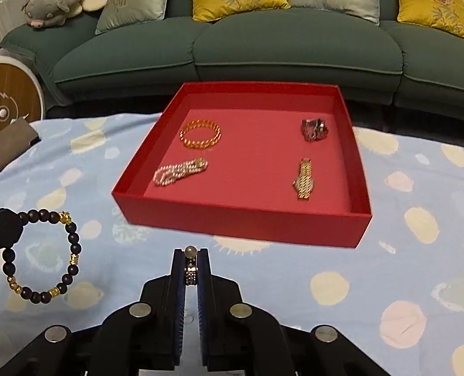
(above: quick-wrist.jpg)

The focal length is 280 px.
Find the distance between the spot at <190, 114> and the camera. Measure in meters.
~0.425 m
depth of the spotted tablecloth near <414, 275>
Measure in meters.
~0.209 m
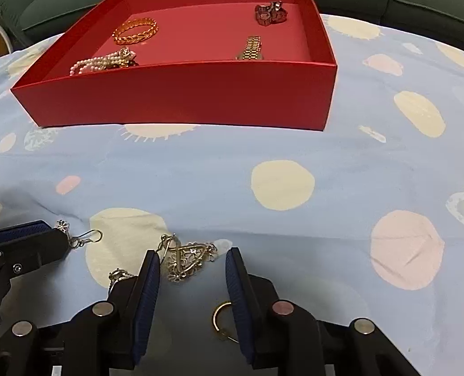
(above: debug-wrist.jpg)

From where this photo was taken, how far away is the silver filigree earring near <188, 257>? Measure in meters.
~0.129 m
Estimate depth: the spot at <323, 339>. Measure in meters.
~0.068 m
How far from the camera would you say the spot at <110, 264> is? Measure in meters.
~0.130 m
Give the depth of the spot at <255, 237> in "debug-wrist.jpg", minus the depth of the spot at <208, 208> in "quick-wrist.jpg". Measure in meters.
-0.099 m
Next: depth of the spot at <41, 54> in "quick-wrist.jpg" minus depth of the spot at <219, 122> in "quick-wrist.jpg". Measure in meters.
~0.531 m
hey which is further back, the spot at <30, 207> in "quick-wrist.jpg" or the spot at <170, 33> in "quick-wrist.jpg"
The spot at <170, 33> in "quick-wrist.jpg"
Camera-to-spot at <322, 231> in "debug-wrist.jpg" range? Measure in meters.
~0.131 m
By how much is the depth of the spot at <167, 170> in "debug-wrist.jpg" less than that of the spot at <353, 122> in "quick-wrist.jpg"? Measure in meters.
0.863 m
